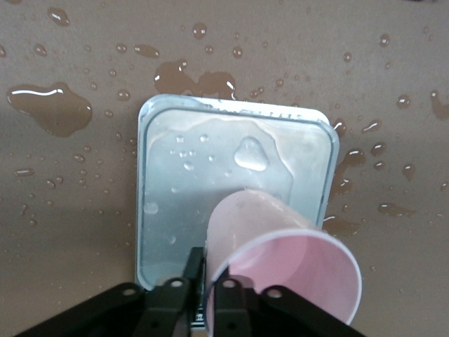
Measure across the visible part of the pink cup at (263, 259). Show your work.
True size: about 7.3 cm
Edge pixels: (206, 263), (351, 253)
Size in pixels = sqrt((351 - 206)^2 + (263 - 253)^2) = 145 px
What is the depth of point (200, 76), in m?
0.210
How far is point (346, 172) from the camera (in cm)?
24.8
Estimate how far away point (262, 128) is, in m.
0.186
